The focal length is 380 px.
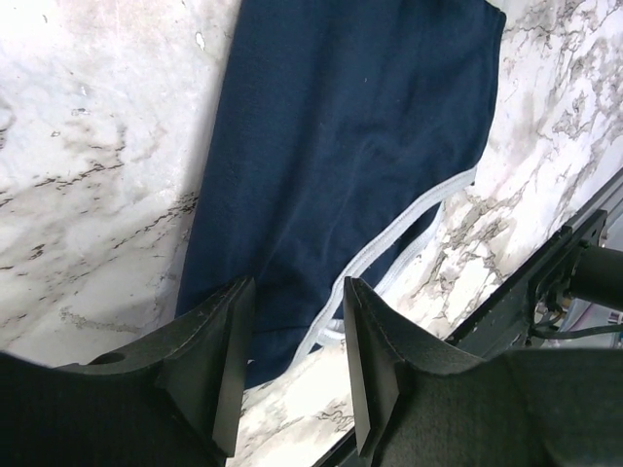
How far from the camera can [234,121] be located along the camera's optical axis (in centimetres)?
13.2

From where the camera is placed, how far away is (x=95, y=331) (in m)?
0.123

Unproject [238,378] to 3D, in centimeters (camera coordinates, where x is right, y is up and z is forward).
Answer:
(-2.6, -4.9, 13.2)

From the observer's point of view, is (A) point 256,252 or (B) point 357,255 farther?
(B) point 357,255

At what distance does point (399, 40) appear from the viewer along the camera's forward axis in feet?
0.567

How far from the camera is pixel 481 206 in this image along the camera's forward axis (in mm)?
272

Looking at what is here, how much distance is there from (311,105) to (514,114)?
19.1 centimetres

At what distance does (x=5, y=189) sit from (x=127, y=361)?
6.6cm

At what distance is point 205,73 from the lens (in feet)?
0.410

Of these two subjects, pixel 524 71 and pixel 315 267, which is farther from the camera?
pixel 524 71

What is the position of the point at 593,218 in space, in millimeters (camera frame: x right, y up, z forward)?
(338, 24, 458)

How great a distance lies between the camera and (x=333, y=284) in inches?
7.20

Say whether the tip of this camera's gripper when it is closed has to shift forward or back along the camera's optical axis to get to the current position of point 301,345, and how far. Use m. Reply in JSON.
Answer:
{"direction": "forward", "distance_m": 0.031}

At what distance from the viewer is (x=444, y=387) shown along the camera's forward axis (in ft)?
0.146

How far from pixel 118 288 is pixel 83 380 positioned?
0.293 ft

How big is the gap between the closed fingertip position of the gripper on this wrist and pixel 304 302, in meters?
0.024

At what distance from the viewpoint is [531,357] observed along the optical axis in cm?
3.4

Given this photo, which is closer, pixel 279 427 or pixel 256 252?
pixel 256 252

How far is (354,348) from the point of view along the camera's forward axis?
126 mm

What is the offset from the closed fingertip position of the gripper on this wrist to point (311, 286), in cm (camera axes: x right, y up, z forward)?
(0.6, -0.3, 2.2)

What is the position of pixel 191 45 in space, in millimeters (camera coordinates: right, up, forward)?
(-39, 61, 120)

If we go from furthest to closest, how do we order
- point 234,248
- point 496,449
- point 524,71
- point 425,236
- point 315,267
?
point 524,71 > point 425,236 > point 315,267 > point 234,248 > point 496,449

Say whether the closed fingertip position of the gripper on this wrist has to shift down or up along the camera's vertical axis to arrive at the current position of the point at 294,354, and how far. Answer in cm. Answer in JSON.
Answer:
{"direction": "down", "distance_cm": 3.6}

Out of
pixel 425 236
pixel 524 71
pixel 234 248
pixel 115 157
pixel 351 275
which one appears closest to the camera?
pixel 115 157

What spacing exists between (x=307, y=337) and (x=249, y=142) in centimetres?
9.5

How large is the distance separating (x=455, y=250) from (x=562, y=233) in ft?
0.779

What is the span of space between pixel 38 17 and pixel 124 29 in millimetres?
20
